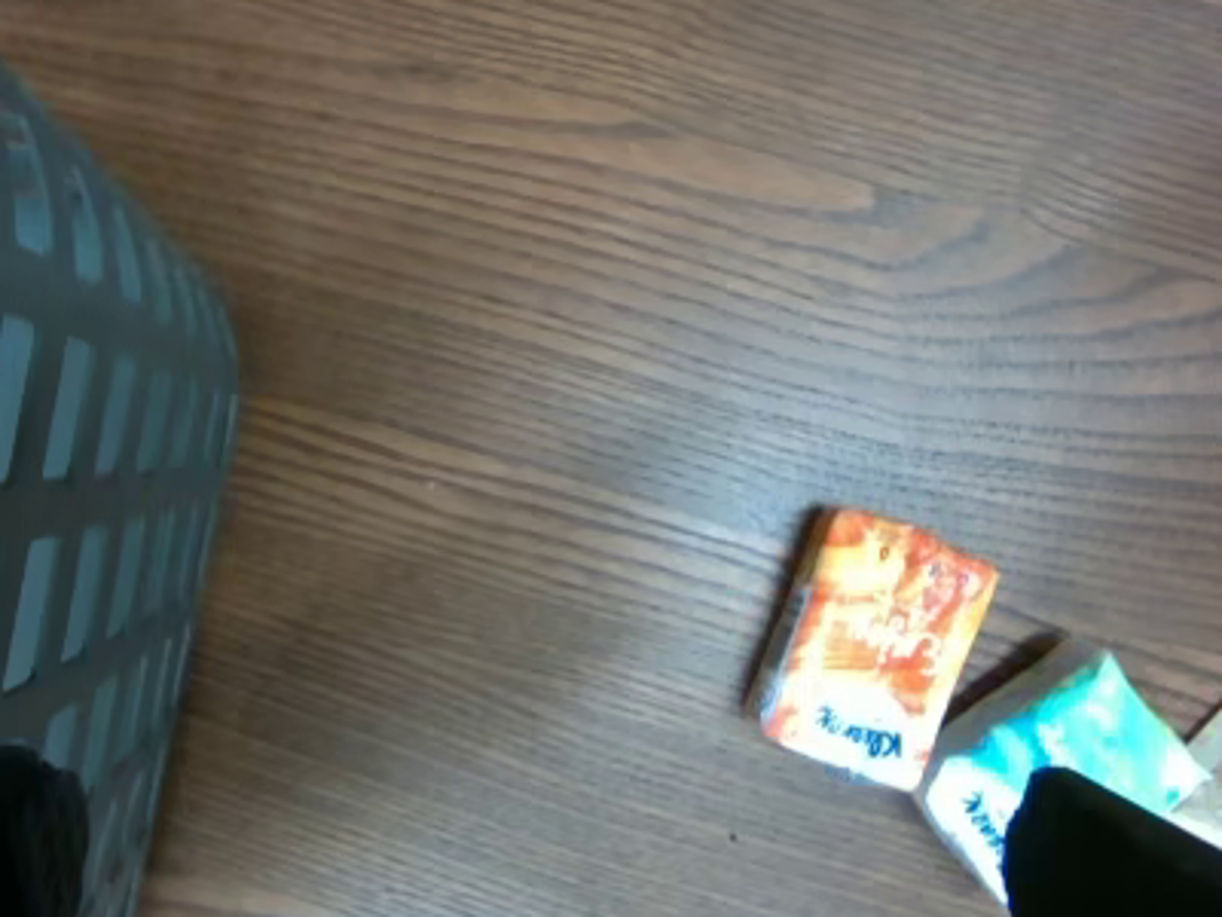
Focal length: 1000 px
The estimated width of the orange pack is 5 centimetres.
